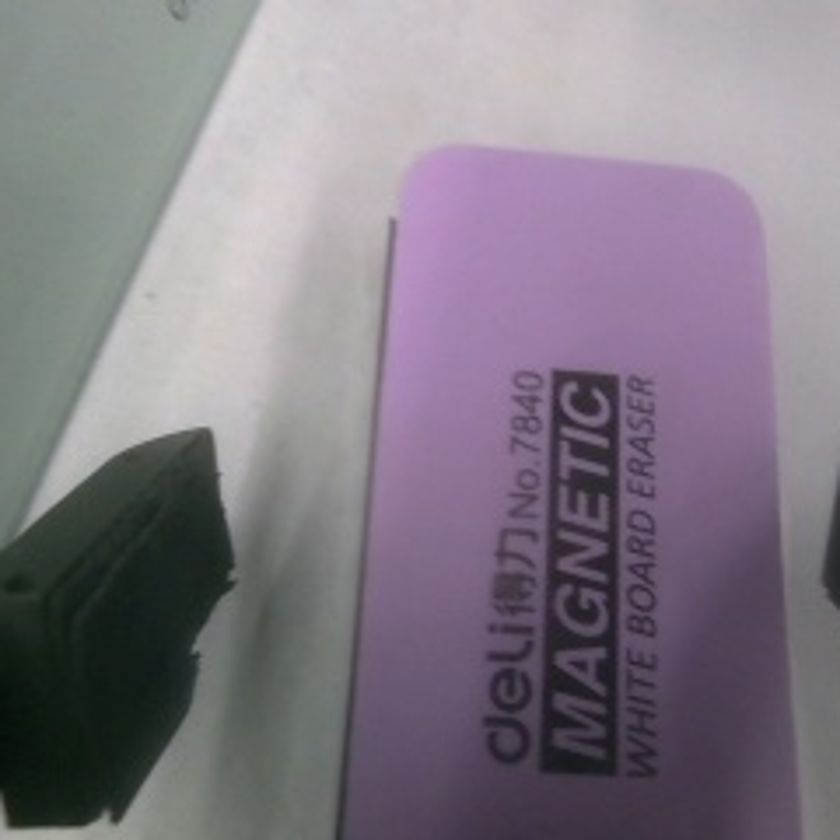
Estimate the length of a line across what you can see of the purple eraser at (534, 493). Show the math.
Physical span: about 5.0 cm
Endpoints: (372, 493), (775, 493)
Span in pixels = 775 - 372 = 403 px
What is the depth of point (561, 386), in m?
0.095
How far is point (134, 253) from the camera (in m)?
0.122
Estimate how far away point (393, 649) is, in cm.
8.5
